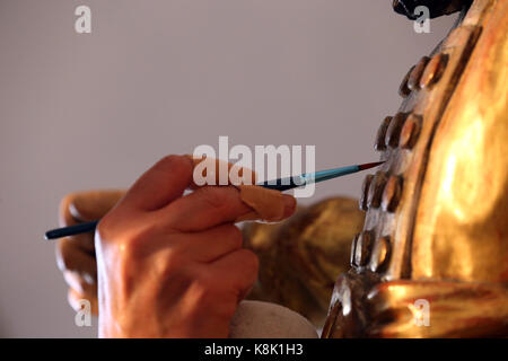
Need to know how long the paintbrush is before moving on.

Roughly 18.0 centimeters at its longest.

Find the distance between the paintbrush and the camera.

Estimated at 46.6 centimeters.

